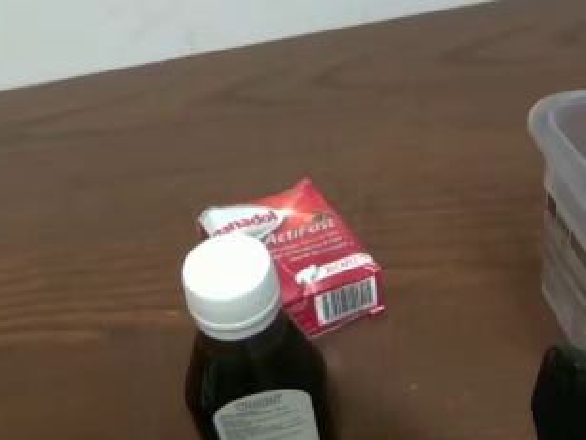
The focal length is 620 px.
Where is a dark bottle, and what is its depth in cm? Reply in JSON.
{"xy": [255, 376], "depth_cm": 20.6}
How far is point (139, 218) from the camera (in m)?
0.41
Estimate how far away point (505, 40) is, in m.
0.52
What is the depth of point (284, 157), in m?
0.44
